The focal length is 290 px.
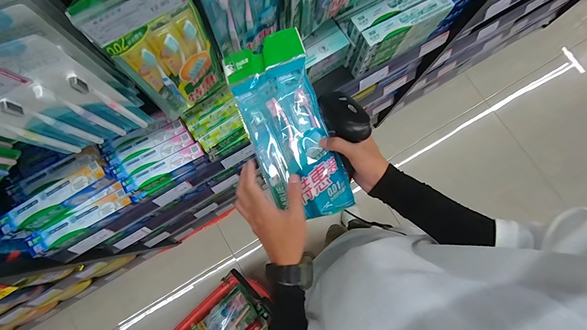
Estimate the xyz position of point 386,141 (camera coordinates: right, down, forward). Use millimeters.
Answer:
(543, -136, 1680)

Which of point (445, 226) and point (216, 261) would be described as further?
point (216, 261)

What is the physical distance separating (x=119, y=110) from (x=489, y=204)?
189.7 cm

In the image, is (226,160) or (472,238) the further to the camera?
(226,160)

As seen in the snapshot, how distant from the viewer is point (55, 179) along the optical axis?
0.68 m

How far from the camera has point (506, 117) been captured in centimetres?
158.4

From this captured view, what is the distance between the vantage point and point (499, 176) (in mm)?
1632

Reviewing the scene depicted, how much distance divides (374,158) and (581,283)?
0.790 feet

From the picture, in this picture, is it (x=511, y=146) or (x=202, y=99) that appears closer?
(x=202, y=99)

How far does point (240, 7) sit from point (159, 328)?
1698 millimetres

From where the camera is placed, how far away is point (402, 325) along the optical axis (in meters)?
0.24

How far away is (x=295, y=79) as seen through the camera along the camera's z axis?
17.38 inches

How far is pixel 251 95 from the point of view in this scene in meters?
0.45

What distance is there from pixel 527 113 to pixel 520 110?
3.7 cm

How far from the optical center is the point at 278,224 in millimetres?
391

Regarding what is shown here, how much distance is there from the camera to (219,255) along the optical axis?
1523 millimetres

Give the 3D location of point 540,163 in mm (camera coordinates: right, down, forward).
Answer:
(1306, -7, 1518)

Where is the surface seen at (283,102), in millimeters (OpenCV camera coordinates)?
(-15, -94, 431)

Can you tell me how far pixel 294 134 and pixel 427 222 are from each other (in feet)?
0.78

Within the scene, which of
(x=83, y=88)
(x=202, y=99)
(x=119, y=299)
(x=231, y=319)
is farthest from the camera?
(x=119, y=299)

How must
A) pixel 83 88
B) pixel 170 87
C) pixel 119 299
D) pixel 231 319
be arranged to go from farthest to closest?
1. pixel 119 299
2. pixel 231 319
3. pixel 170 87
4. pixel 83 88

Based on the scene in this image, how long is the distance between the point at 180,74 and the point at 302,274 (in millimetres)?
366

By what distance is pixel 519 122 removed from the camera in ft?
5.13
